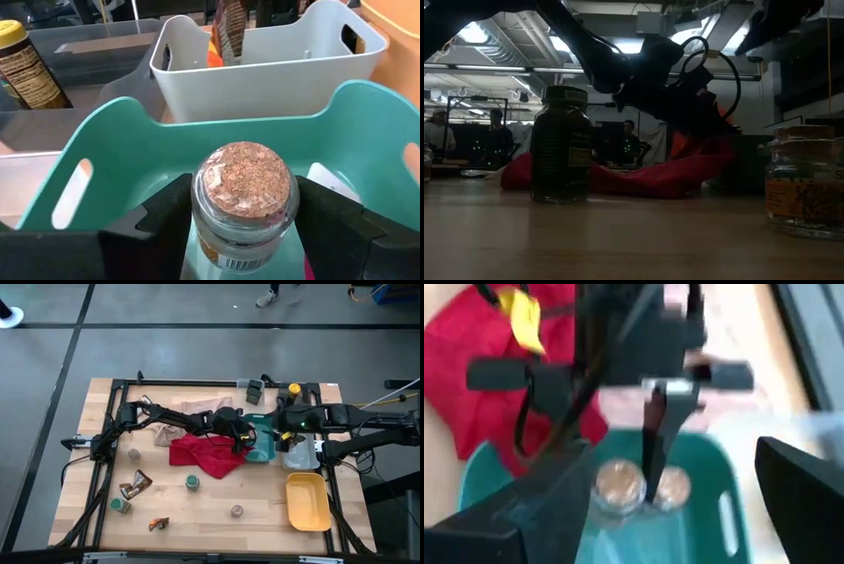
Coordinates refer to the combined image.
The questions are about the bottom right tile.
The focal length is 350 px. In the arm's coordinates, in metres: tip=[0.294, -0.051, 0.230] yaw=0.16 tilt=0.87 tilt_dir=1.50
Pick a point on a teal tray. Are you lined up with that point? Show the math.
Teal tray: at (712, 524)
Spot straight below the gripper: (580, 533)
Offset right in the image ≈ 0.110 m
Offset up in the image ≈ 0.006 m
Image right, in the arm's axes = (cos(yaw), sin(yaw)) = (cos(0.16), sin(0.16)) = (0.987, 0.159)
Image up, in the arm's axes = (-sin(yaw), cos(yaw)) = (-0.159, 0.987)
Move = offset right · image right + offset up · image up = 0.110 · (0.987, 0.159) + 0.006 · (-0.159, 0.987) = (0.108, 0.023) m
Goal = tip + move = (0.294, -0.051) + (0.108, 0.023) = (0.402, -0.028) m
Distance to move = √(0.108² + 0.023²) = 0.110 m
Lined up (within 0.02 m)? 0.110 ≥ 0.02, so no
